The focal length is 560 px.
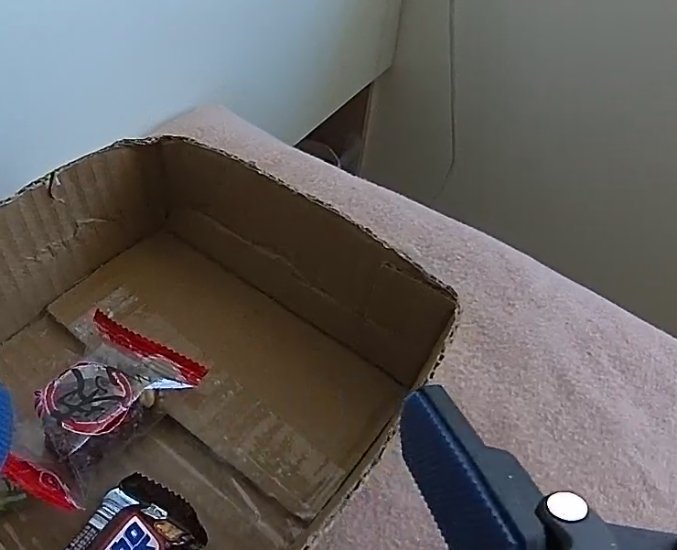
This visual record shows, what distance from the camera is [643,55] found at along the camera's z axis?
0.535 m

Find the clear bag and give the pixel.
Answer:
(99,406)

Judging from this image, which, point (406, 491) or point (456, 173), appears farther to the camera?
point (456, 173)

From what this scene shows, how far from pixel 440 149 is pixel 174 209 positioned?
537 mm

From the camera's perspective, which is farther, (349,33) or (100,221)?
(349,33)

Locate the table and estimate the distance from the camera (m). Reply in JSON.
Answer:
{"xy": [611, 374], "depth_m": 0.264}

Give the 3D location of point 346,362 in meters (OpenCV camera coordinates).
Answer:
(0.004, 0.038, 0.246)

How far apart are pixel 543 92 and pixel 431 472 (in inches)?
24.50

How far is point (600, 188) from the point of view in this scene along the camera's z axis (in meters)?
0.649

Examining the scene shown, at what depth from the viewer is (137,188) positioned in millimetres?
255

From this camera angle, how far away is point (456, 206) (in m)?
0.773

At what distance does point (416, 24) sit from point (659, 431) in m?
0.569

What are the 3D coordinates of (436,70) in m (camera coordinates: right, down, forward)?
(0.134, -0.254, 0.682)

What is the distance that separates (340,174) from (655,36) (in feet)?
1.476

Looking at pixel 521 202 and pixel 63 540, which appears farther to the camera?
pixel 521 202

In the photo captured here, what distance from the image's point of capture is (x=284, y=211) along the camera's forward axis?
0.234m

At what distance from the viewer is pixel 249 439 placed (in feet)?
0.694

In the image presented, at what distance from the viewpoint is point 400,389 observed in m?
0.240

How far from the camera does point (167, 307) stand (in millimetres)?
247
